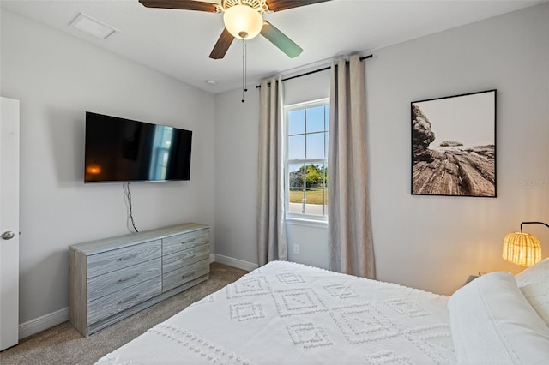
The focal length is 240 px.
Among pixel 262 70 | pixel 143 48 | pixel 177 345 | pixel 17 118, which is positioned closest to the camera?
pixel 177 345

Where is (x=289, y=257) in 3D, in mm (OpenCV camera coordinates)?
(203, 1013, 3234)

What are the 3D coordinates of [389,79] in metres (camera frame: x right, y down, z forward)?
(1.22, -1.10, 2.56)

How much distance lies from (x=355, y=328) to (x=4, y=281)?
102 inches

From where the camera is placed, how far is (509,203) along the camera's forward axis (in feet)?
6.64

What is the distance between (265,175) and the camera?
3.29 metres

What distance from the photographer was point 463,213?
7.26 feet

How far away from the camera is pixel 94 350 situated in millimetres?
1917

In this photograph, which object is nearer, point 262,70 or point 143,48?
point 143,48

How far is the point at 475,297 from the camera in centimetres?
108

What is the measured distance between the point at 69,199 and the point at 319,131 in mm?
2830

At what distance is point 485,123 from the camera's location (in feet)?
6.84

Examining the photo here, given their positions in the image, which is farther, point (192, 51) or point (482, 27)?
point (192, 51)

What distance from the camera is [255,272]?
1.86 metres

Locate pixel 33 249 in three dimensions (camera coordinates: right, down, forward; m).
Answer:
(-2.13, 0.60, 2.12)

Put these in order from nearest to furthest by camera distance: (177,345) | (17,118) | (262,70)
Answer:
(177,345) < (17,118) < (262,70)

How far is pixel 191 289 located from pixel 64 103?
2.40 metres

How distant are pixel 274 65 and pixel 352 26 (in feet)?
3.43

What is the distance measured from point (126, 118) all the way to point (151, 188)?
2.86ft

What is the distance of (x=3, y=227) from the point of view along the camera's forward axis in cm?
187

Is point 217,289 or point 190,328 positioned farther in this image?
point 217,289

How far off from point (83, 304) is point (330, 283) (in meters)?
2.12

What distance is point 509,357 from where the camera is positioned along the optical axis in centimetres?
73
